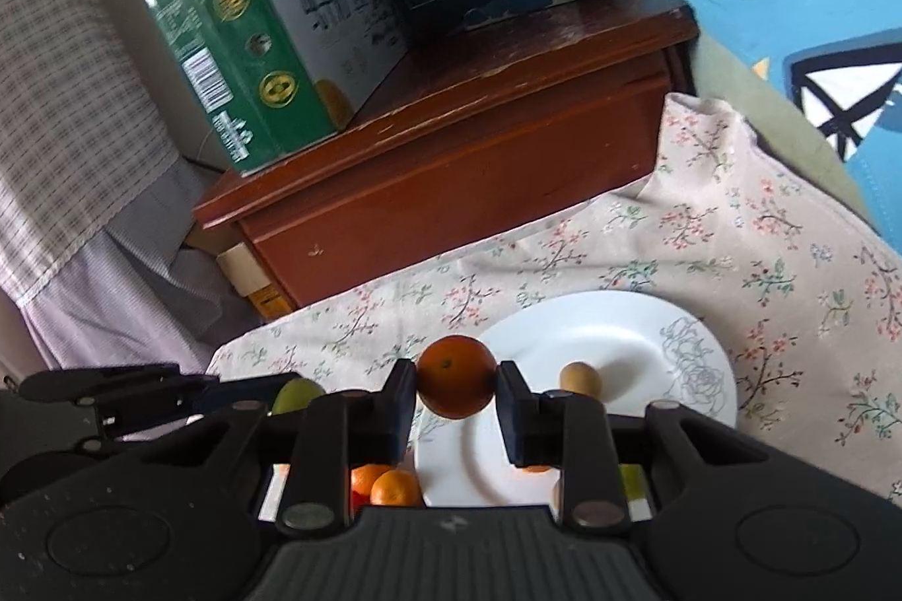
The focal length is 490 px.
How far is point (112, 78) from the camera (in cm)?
56.0
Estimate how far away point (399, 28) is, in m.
0.612
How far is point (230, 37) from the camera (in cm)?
34.4
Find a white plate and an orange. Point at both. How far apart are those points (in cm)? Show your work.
White plate: pixel (648, 347), depth ≈ 30.3 cm
Orange: pixel (457, 367), depth ≈ 13.8 cm
Offset across the image ≈ 13.1 cm
Depth offset = 30.3 - 13.8 = 16.5 cm
Total distance = sqrt(offset across the image^2 + depth offset^2) = sqrt(13.1^2 + 16.5^2) = 21.1 cm
